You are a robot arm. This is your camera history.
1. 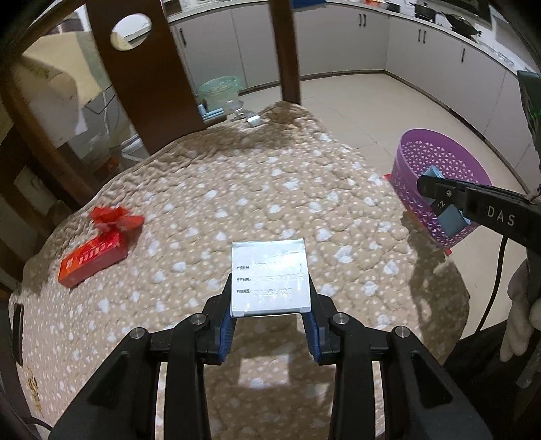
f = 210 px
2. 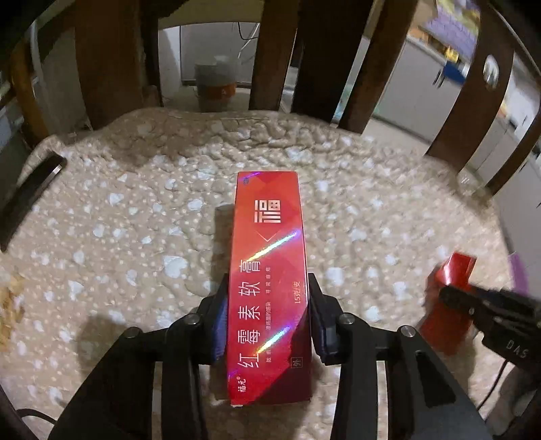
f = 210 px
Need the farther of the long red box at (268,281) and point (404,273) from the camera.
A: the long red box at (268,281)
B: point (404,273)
B
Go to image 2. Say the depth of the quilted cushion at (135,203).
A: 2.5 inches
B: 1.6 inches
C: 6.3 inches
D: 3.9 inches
C
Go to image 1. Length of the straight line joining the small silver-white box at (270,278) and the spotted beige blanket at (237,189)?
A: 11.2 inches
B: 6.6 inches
B
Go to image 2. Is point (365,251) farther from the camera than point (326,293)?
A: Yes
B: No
A
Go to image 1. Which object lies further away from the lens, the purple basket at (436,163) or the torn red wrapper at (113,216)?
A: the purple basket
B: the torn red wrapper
A
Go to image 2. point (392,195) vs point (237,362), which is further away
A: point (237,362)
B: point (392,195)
B
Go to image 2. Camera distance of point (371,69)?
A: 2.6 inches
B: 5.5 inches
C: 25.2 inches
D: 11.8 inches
B
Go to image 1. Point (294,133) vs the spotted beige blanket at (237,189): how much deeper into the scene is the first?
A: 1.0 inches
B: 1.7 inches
B
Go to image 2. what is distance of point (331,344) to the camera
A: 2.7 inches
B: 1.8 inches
A
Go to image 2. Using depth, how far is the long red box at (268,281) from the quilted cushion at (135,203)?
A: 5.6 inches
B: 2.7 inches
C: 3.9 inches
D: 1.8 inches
A
